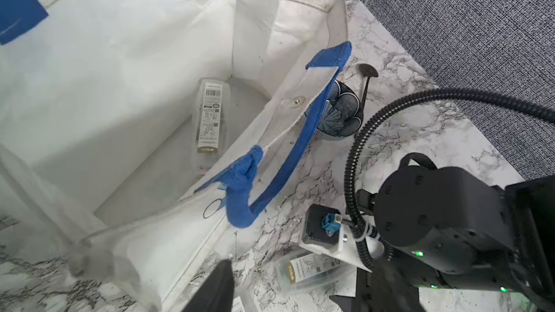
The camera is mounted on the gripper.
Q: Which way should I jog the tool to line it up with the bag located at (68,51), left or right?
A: Left
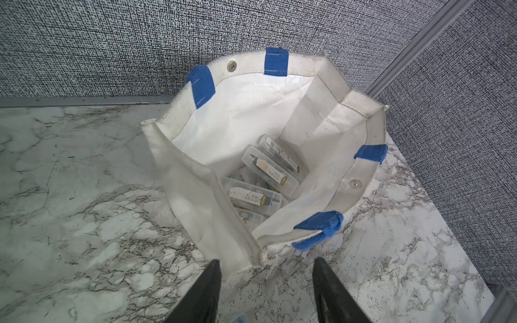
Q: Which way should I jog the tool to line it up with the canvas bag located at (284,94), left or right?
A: Right
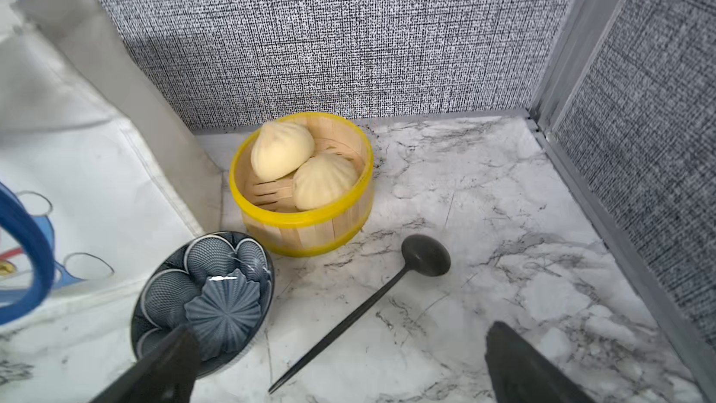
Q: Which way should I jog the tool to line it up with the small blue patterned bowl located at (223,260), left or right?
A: Left
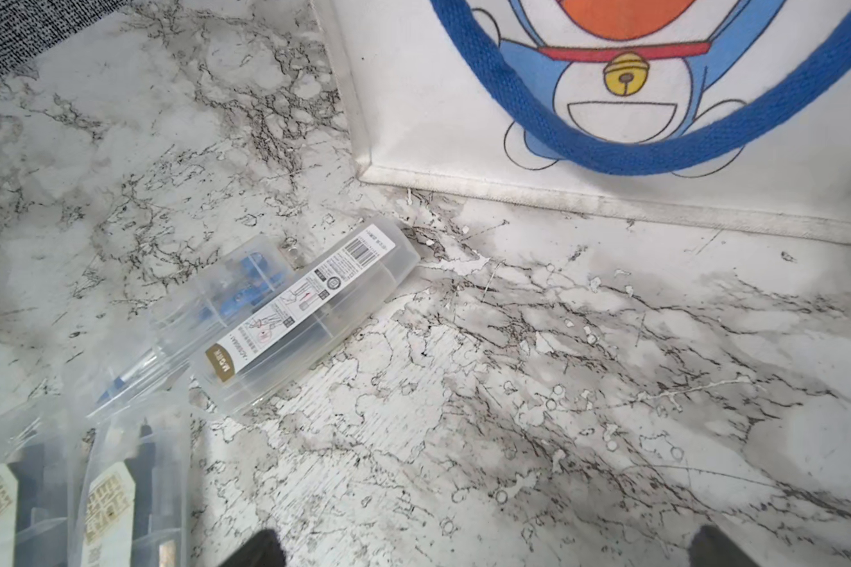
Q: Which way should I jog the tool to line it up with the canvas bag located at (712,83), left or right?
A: Right
